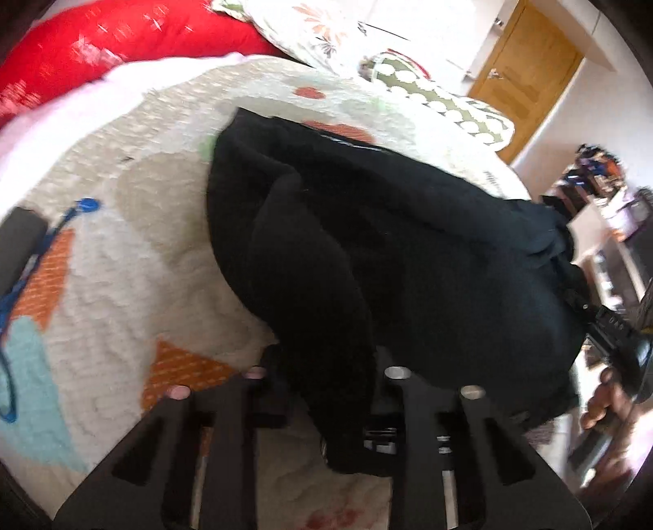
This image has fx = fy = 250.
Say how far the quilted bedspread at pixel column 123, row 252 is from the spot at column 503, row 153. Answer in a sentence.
Between the quilted bedspread at pixel column 123, row 252 and the spot at column 503, row 153, the distance is 336.4 centimetres.
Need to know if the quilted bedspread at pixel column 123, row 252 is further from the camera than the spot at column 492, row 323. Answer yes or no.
No
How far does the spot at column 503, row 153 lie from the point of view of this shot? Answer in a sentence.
Relative to the camera, the spot at column 503, row 153 sits at a depth of 220.9 centimetres.
